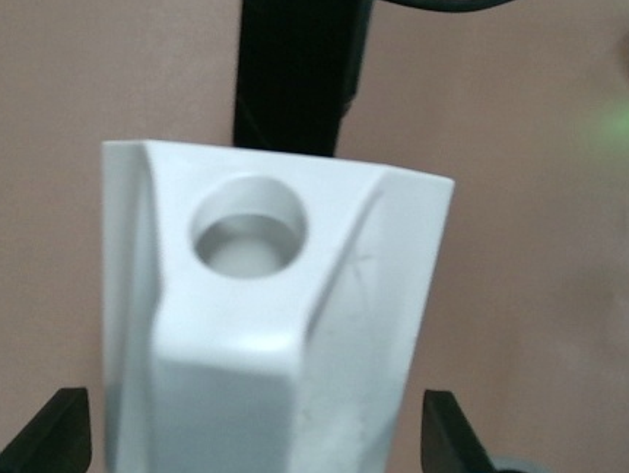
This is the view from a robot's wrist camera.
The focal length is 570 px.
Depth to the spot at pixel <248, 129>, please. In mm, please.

about 171 millimeters

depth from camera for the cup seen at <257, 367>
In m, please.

about 0.102 meters

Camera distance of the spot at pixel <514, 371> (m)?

about 0.618 meters

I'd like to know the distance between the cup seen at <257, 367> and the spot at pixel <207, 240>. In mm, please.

about 30 millimeters

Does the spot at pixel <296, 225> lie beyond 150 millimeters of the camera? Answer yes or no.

no

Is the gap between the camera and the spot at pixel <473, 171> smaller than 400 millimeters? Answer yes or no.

no

